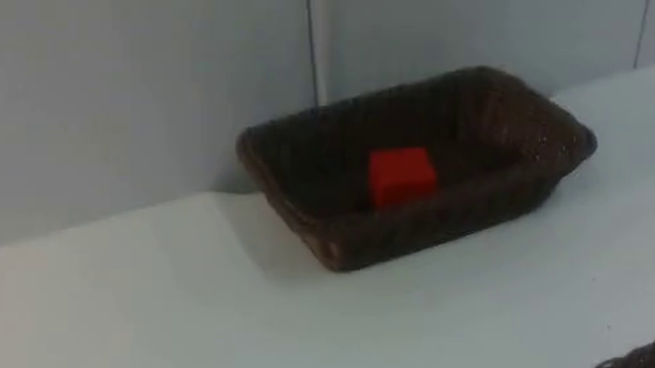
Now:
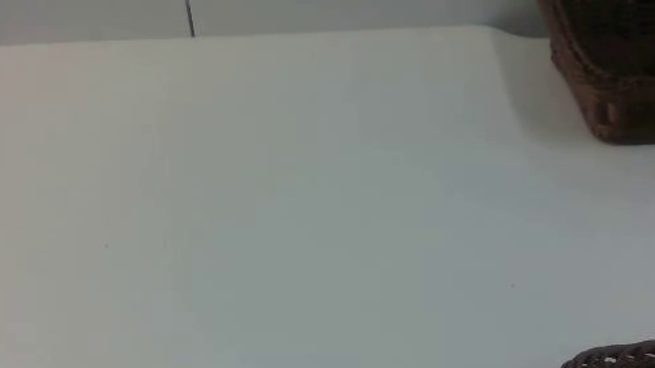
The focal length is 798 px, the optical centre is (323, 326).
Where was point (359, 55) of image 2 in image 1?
[99, 244]
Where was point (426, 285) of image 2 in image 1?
out of view
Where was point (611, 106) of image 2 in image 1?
[331, 243]
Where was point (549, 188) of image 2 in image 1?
[302, 325]
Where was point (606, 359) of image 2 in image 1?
out of view
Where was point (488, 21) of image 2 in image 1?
[210, 187]
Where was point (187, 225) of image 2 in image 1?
out of view
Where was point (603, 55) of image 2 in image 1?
[315, 197]
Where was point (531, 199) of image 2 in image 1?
[290, 339]
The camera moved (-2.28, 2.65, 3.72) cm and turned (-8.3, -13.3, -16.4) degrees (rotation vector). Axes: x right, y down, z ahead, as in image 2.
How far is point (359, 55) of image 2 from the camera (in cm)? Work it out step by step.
Match in image 1: (99, 244)
Lens distortion: small
Without the rotation = (99, 244) rotated by (8.3, 13.3, 16.4) degrees = (332, 96)
Shift in y = 96 - 55 = 41 px
Pixels from centre = 96 - 326 = -230 px
Depth = (focal length · move down - pixels from centre · move ahead) / shift = (798 · 2.65 - (-230) · 3.72) / 41 = (2114.7 - (-855.6)) / 41 = 2970.3 / 41 = 72.4 cm
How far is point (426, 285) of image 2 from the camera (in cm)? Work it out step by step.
Match in image 1: out of view, so can't triangulate
Depth by eye ≈ 54.1 cm
